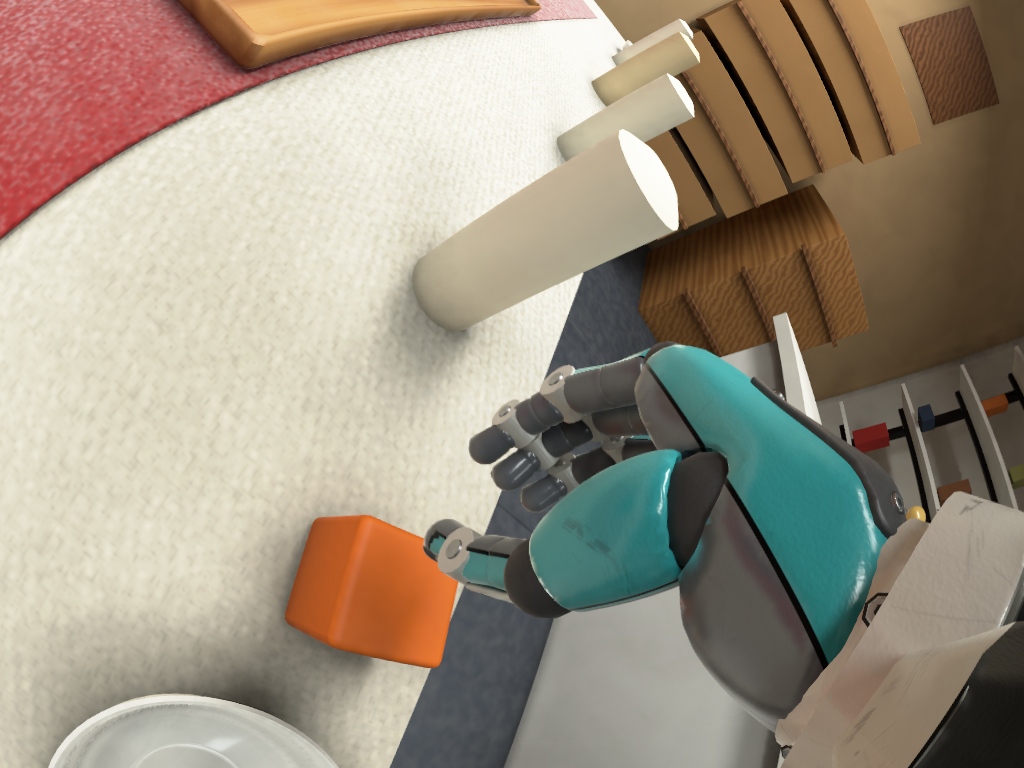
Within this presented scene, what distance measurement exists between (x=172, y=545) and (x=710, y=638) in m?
0.177

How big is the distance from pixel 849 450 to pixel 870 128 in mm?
2309

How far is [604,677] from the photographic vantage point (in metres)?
1.090

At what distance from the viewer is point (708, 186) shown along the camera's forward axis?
2106 millimetres

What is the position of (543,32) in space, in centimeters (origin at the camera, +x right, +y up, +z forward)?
(5.3, 59.3, 60.8)

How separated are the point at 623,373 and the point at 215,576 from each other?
165 mm

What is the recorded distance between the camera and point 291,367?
191 millimetres

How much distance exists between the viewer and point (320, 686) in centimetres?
15.5

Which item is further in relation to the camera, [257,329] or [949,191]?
[949,191]

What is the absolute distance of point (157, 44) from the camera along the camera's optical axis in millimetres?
146

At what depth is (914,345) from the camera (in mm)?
2669

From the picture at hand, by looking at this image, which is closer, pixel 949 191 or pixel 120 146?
pixel 120 146

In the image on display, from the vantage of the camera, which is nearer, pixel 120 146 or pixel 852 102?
pixel 120 146

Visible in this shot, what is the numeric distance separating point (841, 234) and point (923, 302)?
5.355 feet

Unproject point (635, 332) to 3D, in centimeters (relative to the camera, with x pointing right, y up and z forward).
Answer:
(67.4, 28.1, 241.4)

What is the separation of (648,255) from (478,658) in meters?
2.659

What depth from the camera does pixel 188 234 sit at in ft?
0.532

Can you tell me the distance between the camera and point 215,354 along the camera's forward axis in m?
0.164

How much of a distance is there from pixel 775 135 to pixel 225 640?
89.20 inches

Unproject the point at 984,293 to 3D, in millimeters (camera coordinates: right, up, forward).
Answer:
(3621, 693, 2084)

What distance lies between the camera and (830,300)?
201.4 centimetres

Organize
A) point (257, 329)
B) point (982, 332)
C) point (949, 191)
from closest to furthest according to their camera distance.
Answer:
1. point (257, 329)
2. point (949, 191)
3. point (982, 332)

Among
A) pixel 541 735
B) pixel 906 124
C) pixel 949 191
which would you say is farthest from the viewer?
pixel 949 191
